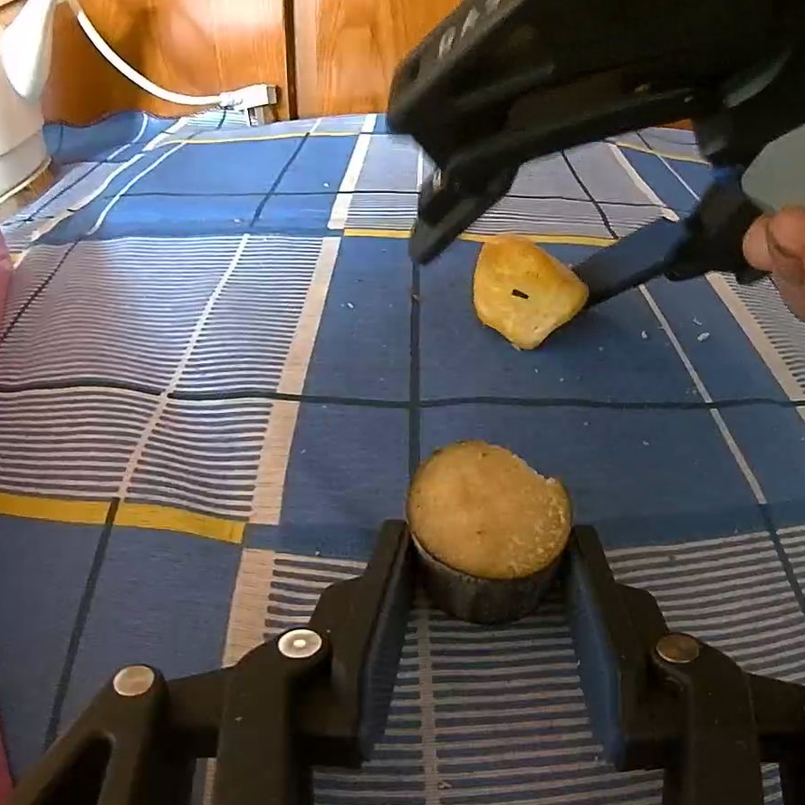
<question>How far is the blue checked cloth at (174, 451) from me, looking through this camera? Answer in a sentence.</question>
<answer>In this image, the depth of the blue checked cloth at (174, 451) is roughly 13.4 cm.</answer>
<question>How wide does the yellow fruit chunk at (526, 294) measure? Answer in a sentence.</question>
<answer>For the yellow fruit chunk at (526, 294), the width is 3.7 cm.</answer>
<question>What depth does the camera see the yellow fruit chunk at (526, 294) at? Answer in a sentence.</question>
<answer>The depth of the yellow fruit chunk at (526, 294) is 17.7 cm.</answer>
